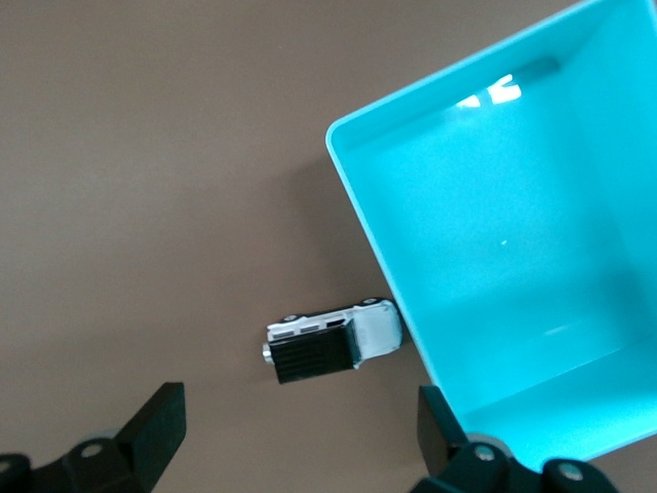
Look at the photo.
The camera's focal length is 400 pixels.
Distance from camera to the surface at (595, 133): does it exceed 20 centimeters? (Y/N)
Y

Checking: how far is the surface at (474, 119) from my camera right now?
Approximately 37.8 centimeters.

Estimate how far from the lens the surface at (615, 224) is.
38.5 centimeters from the camera.

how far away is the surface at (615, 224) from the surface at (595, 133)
Roughly 9.2 centimeters in a straight line.

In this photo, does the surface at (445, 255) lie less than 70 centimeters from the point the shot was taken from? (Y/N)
Y

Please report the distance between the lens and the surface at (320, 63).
Looks like 37.4 centimeters.

